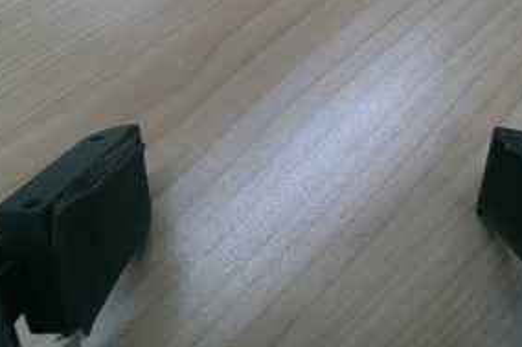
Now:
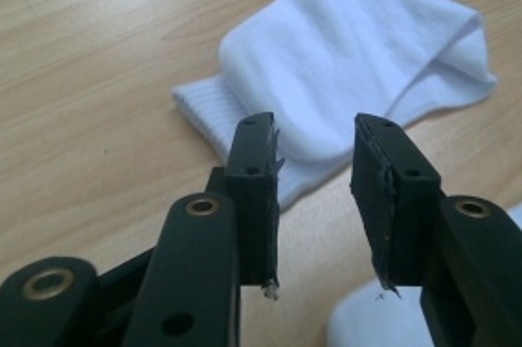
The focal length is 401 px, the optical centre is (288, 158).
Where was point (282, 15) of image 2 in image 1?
out of view
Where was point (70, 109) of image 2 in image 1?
out of view
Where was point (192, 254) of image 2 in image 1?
on the gripper
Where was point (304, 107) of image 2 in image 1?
out of view
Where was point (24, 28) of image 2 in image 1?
out of view
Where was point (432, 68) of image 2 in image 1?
out of view
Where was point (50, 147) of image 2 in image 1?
out of view
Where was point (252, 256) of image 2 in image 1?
on the gripper
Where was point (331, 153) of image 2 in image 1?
out of view
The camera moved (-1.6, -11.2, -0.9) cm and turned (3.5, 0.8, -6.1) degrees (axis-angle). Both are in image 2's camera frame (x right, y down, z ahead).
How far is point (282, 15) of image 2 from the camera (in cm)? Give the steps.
Match in image 1: out of view, so can't triangulate
Estimated depth ≈ 19.1 cm
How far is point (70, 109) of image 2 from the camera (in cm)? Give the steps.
Match in image 1: out of view, so can't triangulate
Estimated depth ≈ 17.8 cm
